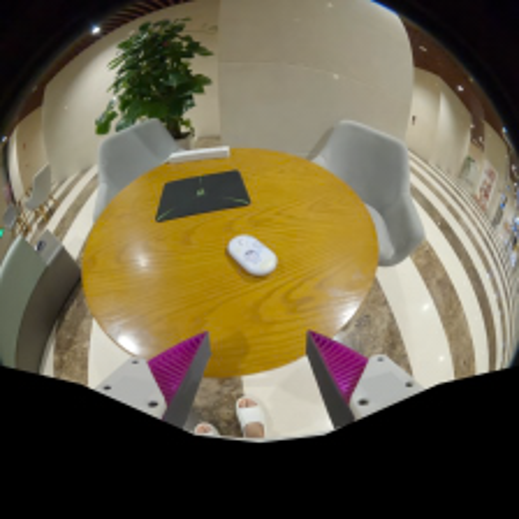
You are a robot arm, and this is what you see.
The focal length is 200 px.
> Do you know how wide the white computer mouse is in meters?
The white computer mouse: about 0.056 meters.
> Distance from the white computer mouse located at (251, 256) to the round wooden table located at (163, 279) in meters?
About 0.174 meters.
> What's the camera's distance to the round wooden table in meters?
The depth is 0.354 meters.
